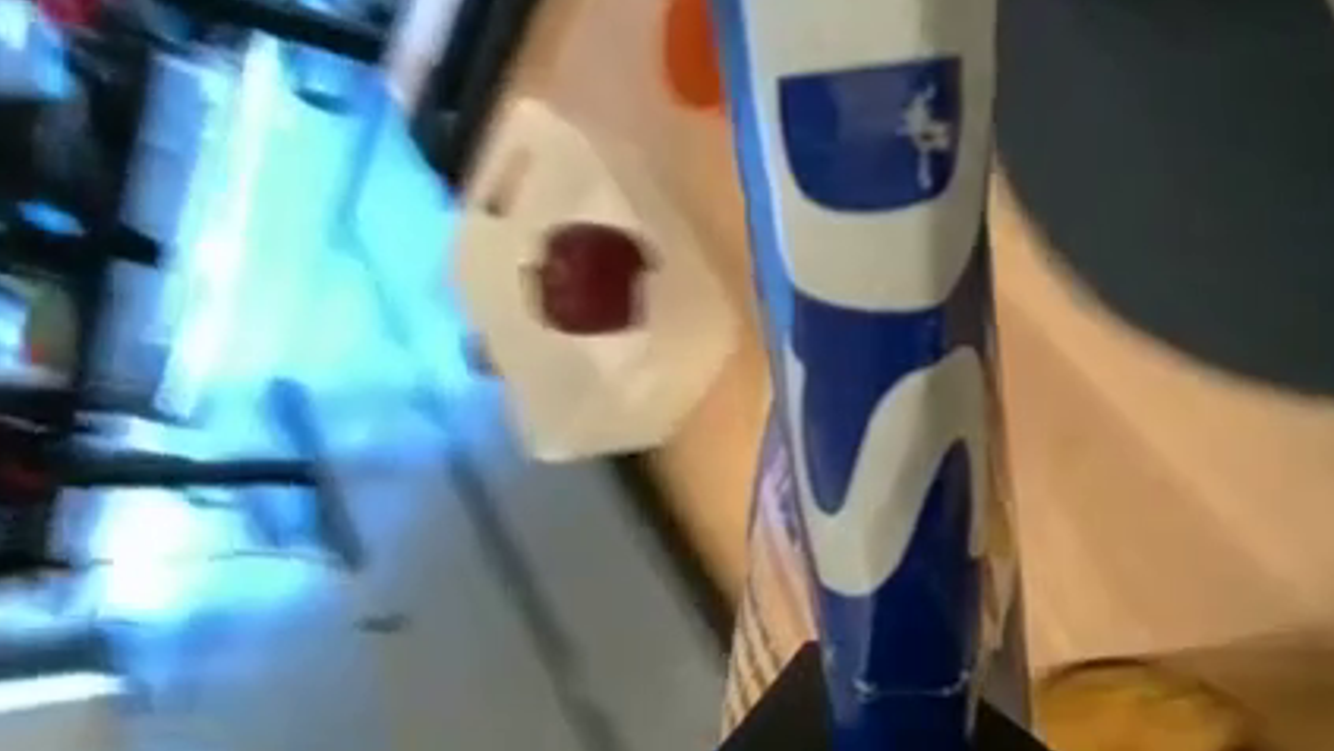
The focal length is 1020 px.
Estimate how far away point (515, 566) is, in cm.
228.1
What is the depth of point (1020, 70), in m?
0.46
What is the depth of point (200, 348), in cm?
370.3
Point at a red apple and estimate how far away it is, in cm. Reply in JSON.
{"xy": [594, 266], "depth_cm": 58.0}
